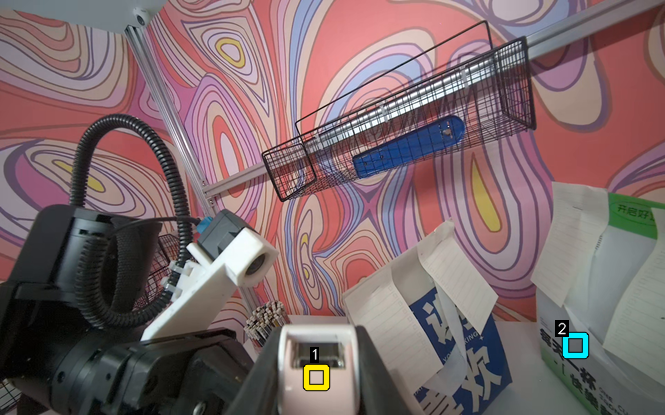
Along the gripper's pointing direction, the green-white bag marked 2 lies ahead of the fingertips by 128 mm.
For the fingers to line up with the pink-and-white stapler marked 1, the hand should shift 2 mm to the left.
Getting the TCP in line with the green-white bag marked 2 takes 317 mm to the right and 186 mm down.
